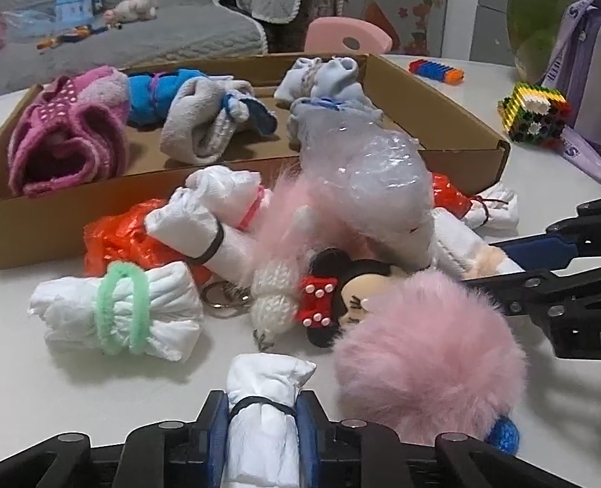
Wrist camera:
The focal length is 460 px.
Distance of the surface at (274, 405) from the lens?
12.3 cm
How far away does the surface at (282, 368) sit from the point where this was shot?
13.1 cm
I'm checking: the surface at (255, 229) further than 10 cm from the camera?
yep
